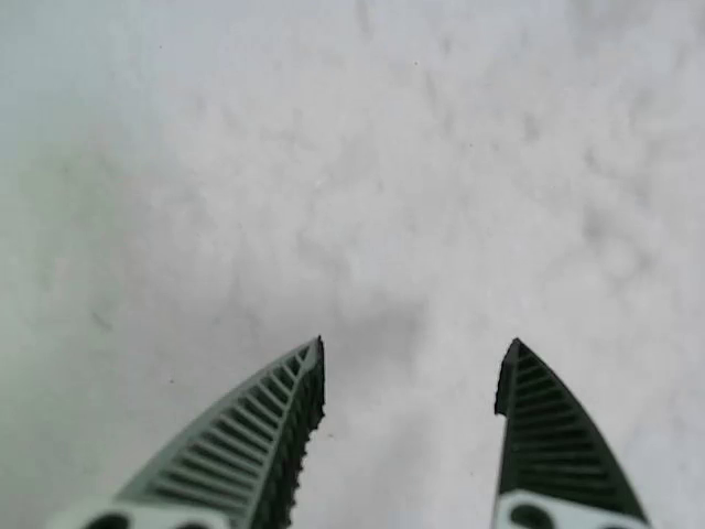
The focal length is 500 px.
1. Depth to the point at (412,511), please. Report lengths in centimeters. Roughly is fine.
I'd say 14 centimeters.
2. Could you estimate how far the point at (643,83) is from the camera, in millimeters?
It's 141 millimeters away.
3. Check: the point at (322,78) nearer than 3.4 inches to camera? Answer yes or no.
No.
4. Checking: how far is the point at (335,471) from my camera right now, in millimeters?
The depth is 148 millimeters.
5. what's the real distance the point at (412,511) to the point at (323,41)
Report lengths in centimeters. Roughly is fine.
Just about 14 centimeters.
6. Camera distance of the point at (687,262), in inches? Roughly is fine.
Somewhere near 5 inches.
